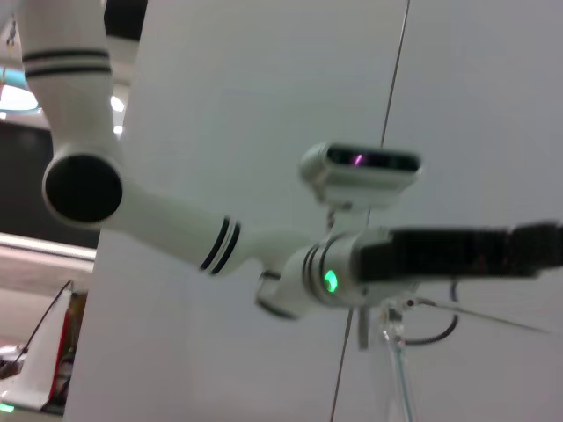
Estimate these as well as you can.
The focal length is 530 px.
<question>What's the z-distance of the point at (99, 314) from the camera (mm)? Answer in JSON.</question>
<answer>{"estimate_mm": 773}</answer>
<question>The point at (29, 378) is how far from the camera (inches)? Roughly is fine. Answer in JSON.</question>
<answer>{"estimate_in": 102}</answer>
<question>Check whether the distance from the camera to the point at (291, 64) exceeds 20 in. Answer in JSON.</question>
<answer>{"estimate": true}</answer>
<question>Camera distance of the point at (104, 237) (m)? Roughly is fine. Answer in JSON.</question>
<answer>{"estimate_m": 0.78}</answer>
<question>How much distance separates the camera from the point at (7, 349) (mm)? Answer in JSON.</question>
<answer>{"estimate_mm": 3963}</answer>
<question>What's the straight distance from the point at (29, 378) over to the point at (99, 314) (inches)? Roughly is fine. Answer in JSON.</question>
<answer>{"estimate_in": 85}</answer>
